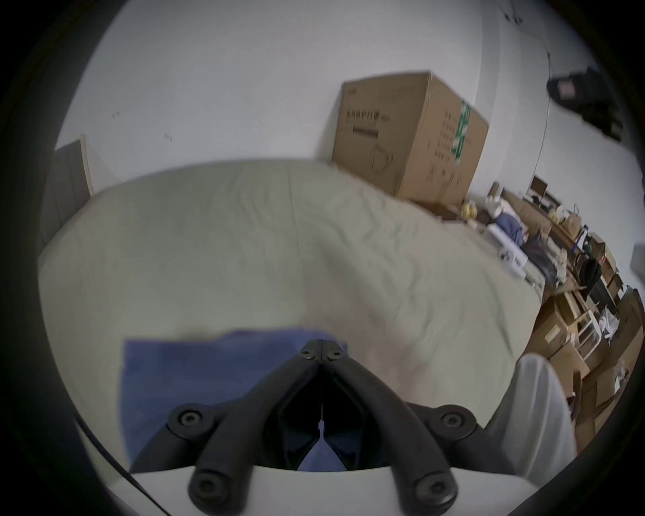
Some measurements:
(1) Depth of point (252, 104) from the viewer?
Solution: 70.0cm
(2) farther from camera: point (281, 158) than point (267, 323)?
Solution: yes
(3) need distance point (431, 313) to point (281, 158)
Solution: 102.4cm
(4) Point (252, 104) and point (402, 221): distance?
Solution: 90.0cm
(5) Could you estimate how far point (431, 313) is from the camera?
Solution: 25.2cm
